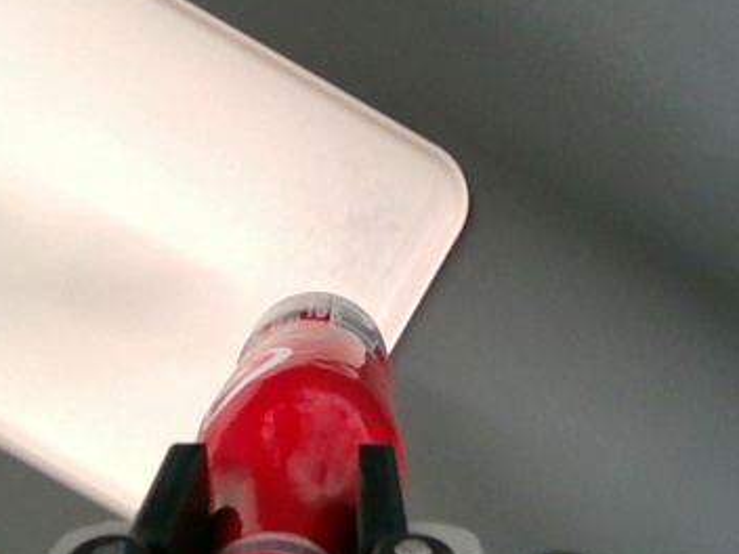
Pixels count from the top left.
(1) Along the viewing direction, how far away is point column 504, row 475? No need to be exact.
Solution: 490 mm
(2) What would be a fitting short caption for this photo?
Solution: Gripper holding a red drink container over a pale tray
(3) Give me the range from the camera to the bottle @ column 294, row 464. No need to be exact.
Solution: 159 mm
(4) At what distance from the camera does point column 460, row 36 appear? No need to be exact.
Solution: 467 mm
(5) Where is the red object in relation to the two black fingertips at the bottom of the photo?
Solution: The red object is between the two black fingertips.
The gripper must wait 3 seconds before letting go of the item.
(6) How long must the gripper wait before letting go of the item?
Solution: 3 seconds
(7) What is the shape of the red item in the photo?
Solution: It is roughly cylindrical.
